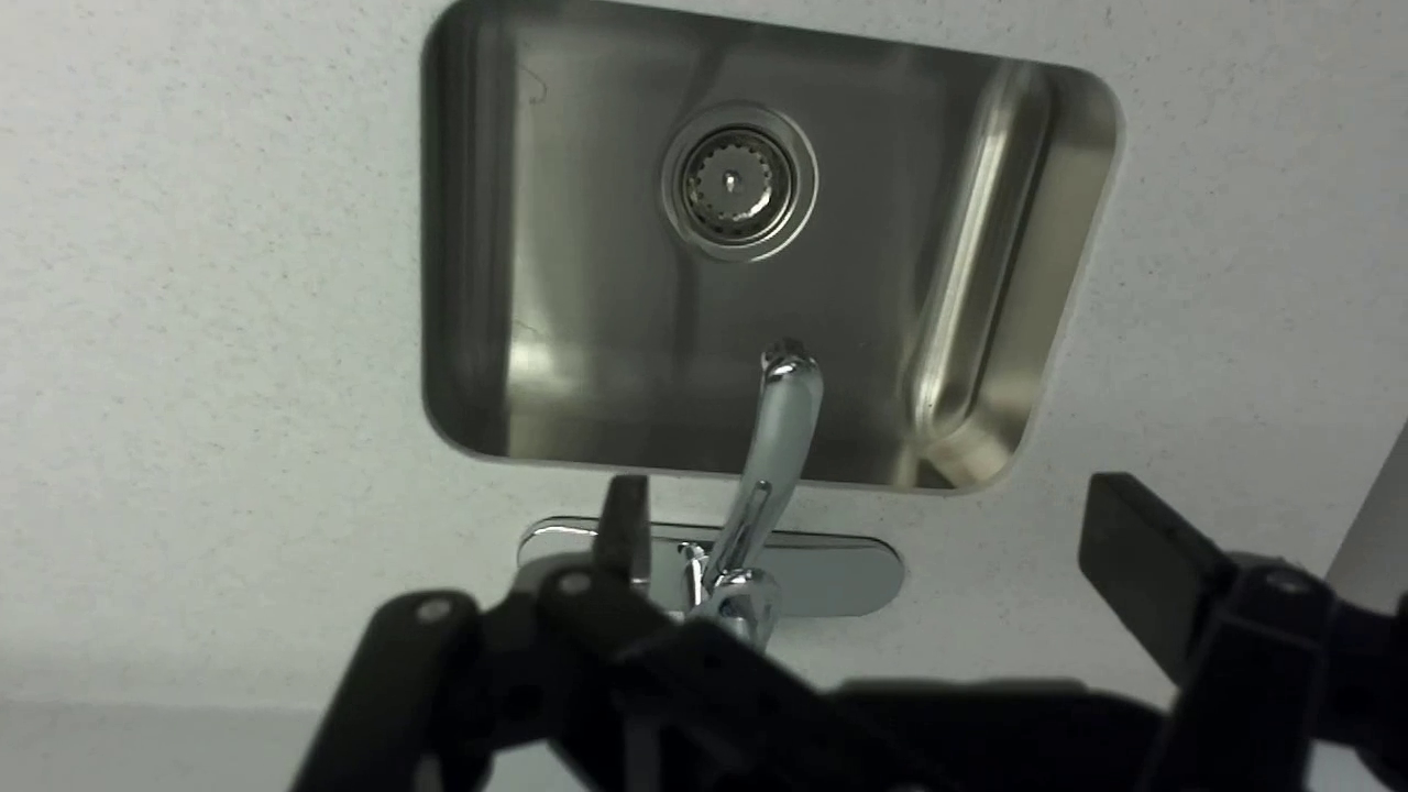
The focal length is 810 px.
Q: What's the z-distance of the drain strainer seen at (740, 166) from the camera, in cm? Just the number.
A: 60.2
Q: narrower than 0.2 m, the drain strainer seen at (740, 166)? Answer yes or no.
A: Yes.
